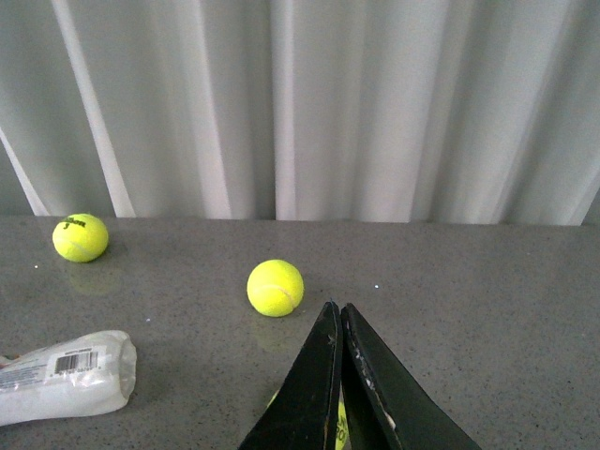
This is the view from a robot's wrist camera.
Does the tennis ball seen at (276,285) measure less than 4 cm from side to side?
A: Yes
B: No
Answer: B: No
